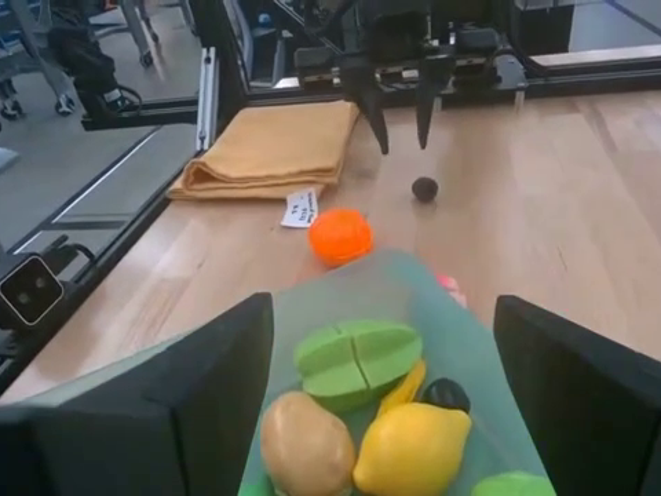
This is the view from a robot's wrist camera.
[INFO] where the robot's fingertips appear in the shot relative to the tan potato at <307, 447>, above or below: above
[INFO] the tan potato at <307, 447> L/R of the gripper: left
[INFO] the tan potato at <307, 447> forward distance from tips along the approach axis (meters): 0.068
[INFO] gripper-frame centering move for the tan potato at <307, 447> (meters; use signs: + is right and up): -0.030, -0.109
